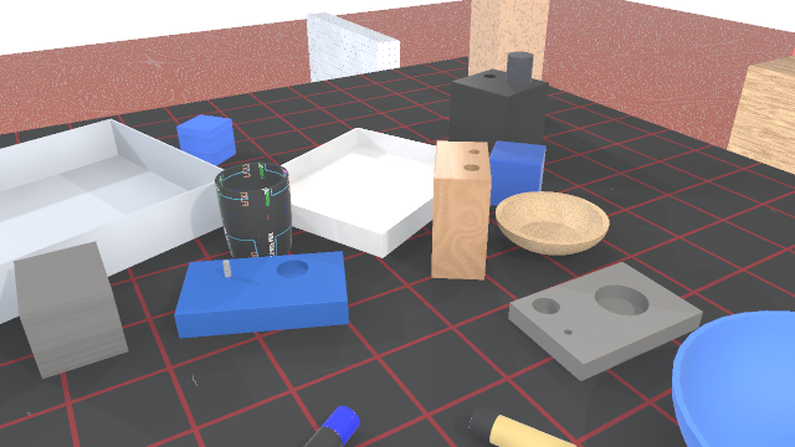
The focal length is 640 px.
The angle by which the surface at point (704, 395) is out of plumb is 41°.
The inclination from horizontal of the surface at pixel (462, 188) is 90°.
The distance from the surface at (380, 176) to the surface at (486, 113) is 0.112 m.
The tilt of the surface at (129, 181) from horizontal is 0°.
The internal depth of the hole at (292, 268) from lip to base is 0.005 m.
